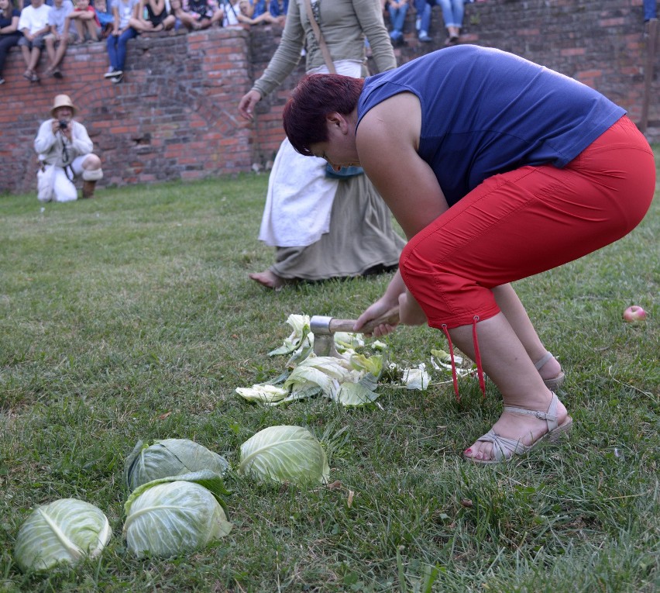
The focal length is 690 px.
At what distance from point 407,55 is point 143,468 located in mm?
11728

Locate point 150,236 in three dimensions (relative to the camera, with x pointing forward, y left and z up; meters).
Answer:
(7.15, 1.86, 0.62)

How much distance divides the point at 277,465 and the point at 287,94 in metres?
11.0

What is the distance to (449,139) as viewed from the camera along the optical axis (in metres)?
2.23

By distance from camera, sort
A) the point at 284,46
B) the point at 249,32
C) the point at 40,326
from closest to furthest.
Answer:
the point at 40,326 → the point at 284,46 → the point at 249,32

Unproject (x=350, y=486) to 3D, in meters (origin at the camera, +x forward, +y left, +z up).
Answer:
(2.09, -0.06, -0.58)

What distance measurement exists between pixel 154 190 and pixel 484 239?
10.2 meters

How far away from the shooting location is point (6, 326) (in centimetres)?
409

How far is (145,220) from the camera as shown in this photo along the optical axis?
8336mm

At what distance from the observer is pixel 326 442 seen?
7.86 feet

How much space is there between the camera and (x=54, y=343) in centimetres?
371

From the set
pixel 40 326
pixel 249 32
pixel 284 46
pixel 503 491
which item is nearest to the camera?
pixel 503 491

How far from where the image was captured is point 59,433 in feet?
8.43

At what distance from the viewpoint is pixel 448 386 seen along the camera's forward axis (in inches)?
113

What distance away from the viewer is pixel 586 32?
39.9ft

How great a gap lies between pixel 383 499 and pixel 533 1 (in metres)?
12.2

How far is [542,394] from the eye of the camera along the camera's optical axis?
2299mm

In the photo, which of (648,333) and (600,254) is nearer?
(648,333)

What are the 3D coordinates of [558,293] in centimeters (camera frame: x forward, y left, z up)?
(411, -136, 2)

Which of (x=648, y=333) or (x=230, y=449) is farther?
(x=648, y=333)

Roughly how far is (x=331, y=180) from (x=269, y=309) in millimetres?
1090

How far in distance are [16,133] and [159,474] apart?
42.9 ft

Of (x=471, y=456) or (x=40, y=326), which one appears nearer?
(x=471, y=456)
